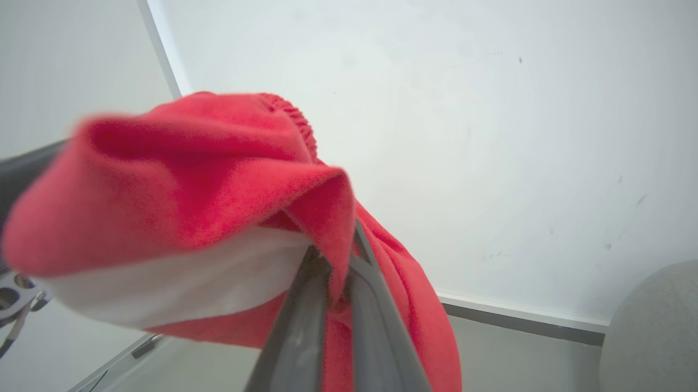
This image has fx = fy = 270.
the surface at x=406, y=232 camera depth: 67 centimeters
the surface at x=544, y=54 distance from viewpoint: 39 centimeters
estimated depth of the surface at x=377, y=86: 55 centimeters
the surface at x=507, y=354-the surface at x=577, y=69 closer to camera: the surface at x=577, y=69
